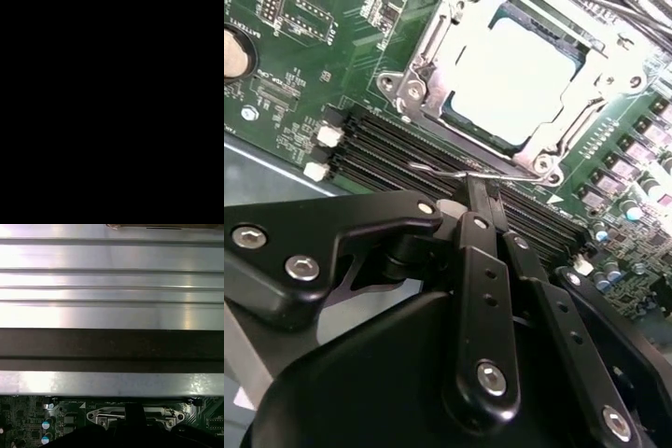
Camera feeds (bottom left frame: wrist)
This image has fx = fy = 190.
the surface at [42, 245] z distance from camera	24.0 centimetres
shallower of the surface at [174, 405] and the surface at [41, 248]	the surface at [174, 405]
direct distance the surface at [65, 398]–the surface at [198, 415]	14.2 centimetres
